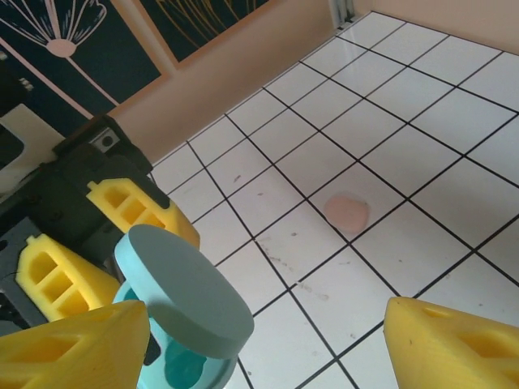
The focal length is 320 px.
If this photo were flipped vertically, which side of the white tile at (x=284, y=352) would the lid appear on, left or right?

Left.

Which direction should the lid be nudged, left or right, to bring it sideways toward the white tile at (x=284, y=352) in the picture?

Right.

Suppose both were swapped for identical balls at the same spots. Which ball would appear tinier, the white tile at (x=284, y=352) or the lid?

The white tile.

